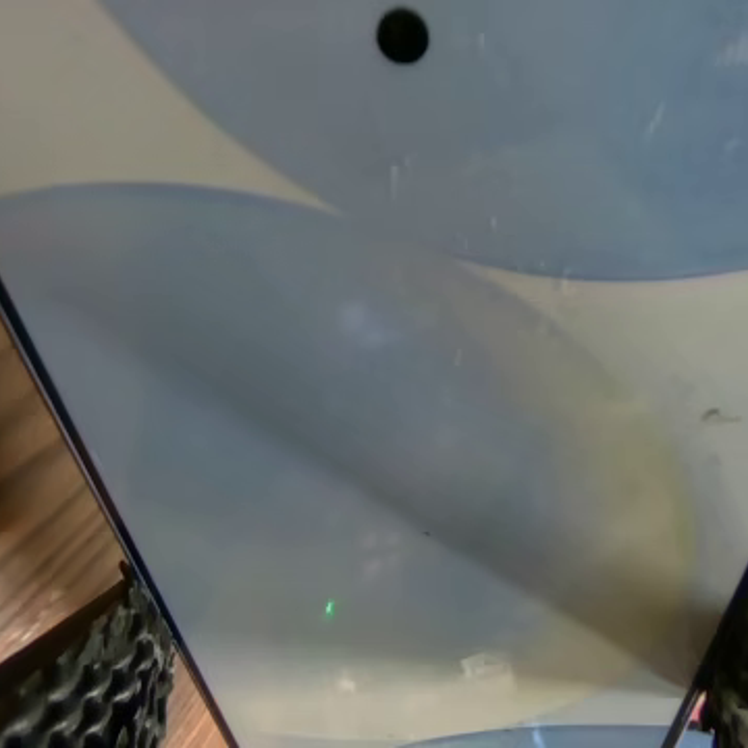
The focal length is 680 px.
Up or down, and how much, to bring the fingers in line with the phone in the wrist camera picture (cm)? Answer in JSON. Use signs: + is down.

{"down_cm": -5.5}

